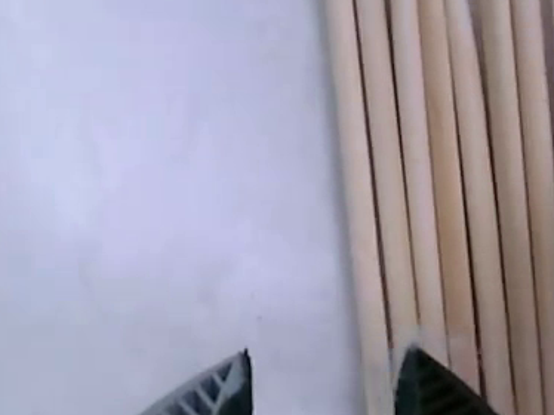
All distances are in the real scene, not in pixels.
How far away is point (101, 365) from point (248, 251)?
0.04 meters

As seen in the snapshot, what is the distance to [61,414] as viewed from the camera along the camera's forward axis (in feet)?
0.50

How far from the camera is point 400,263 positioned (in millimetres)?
143

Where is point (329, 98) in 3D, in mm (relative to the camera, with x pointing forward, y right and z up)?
(148, 12, 24)

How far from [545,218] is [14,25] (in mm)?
125

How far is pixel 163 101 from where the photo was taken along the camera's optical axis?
152 mm

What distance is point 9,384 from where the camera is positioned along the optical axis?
6.07 inches

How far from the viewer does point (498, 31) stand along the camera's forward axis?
0.467ft

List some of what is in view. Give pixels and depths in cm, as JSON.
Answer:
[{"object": "chopsticks", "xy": [516, 193], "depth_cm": 14.1}]

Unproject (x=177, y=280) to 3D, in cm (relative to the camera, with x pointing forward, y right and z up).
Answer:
(15.0, -2.3, -1.7)

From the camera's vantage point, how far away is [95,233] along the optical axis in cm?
15.3

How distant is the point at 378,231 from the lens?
0.483ft

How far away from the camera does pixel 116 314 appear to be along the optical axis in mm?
152

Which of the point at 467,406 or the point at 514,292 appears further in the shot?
the point at 514,292

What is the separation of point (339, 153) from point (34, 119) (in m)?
0.07

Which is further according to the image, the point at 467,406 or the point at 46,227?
the point at 46,227

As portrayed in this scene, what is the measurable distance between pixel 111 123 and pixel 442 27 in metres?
0.07
